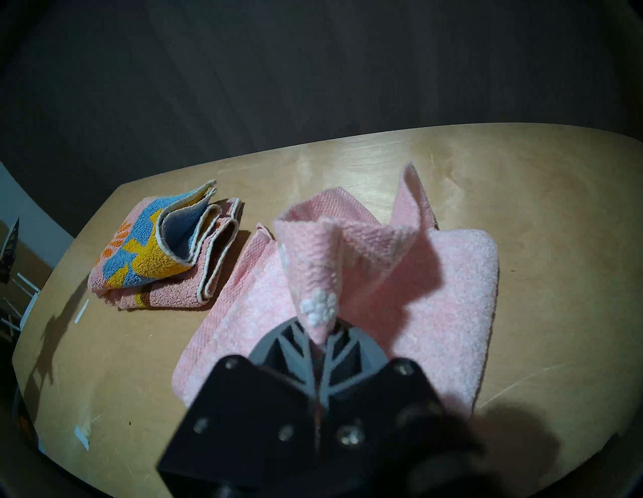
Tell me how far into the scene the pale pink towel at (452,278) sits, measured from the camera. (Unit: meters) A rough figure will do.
0.17 meters

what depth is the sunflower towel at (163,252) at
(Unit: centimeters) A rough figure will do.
22 centimeters

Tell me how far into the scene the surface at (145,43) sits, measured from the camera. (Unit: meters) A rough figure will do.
0.77 meters

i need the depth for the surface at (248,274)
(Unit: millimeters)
243 millimeters

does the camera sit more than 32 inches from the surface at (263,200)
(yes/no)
no

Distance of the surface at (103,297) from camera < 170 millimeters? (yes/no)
no

